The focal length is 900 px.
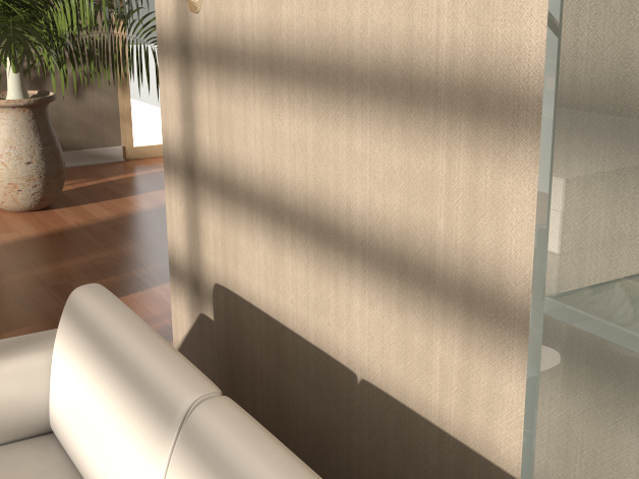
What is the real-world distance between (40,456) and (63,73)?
4.03 m

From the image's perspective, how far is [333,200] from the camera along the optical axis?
1.88 m

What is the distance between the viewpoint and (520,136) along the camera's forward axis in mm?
1367

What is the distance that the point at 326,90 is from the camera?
184cm

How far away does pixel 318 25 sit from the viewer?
1.83 metres

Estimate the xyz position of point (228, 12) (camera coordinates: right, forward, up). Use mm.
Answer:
(-219, 2179, 548)

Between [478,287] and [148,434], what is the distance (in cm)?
66

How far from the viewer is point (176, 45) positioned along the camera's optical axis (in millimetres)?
2489

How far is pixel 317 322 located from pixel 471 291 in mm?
566

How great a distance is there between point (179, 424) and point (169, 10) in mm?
1324

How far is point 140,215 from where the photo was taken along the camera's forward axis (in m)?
5.71

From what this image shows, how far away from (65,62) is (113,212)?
3.25 ft

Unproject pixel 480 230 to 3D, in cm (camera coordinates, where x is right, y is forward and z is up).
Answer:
(27, 148, 2)

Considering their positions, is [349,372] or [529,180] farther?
[349,372]

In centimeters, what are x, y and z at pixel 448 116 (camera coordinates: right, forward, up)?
(22, 151, 21)

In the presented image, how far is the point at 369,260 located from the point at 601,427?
1.28m

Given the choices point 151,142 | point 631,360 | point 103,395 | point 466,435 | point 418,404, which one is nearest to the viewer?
point 631,360

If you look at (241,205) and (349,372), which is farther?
(241,205)

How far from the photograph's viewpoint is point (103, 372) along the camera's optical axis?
6.20 feet

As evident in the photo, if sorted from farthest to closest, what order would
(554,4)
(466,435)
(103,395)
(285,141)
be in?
(285,141) > (103,395) > (466,435) > (554,4)

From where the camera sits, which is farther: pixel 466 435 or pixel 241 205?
pixel 241 205

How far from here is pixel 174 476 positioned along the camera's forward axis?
1554mm

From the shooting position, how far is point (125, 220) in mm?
5589
